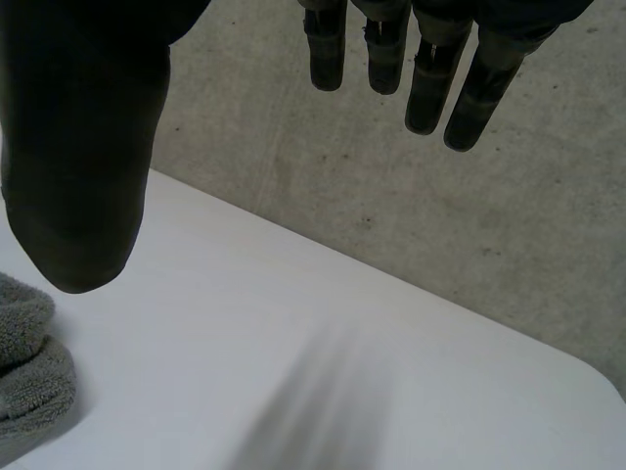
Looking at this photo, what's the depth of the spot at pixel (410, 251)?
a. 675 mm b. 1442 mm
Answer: a.
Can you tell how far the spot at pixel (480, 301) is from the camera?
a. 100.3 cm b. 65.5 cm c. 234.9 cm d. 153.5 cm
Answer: b.
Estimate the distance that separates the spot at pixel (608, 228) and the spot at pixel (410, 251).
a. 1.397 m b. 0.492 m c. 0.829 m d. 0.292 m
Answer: d.
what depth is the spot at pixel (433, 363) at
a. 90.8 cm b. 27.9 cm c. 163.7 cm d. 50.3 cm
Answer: d.
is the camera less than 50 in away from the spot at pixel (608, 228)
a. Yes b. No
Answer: a.
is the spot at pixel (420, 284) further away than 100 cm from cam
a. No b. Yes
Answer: a.
